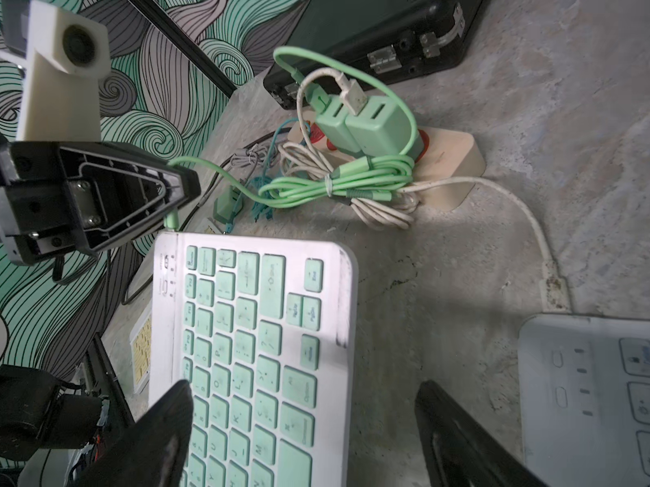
What's the along-axis gap between the gripper tips and the keyboard at (254, 301)? Roughly is fine. Don't use digits. -> Five centimetres.
aim check on the keyboard at (254, 301), tolerance 5 centimetres
Yes or no? -> Yes.
